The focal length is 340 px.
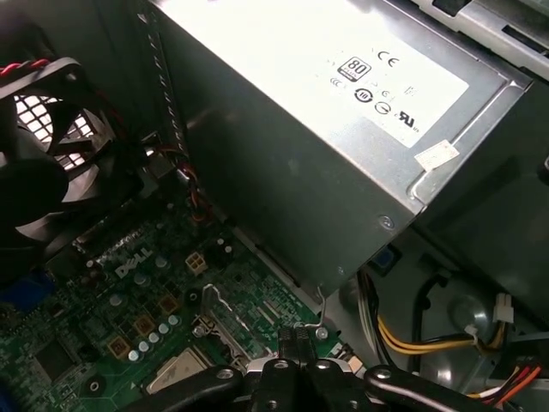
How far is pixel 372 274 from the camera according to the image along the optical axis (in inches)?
9.84

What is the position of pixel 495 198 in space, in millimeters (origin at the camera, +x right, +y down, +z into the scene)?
(127, -7, 194)

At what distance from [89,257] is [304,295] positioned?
0.149m

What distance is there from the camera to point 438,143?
115 millimetres

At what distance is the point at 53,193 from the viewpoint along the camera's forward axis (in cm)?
15.2

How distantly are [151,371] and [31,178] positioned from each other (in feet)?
0.425

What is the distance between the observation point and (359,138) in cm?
11.4

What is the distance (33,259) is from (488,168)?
0.818 ft

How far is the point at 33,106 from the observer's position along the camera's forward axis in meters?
0.152

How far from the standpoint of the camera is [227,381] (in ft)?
0.327

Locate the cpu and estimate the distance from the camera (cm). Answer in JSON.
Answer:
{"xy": [176, 372], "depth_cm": 19.9}

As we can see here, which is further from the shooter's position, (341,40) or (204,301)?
(204,301)

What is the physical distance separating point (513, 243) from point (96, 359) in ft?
0.860

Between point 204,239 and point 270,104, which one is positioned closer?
point 270,104

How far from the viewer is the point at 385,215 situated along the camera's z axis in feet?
0.376

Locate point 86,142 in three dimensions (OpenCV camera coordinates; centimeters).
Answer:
(-10.1, -3.7, 18.0)

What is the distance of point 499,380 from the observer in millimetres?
208

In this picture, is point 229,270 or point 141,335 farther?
point 229,270
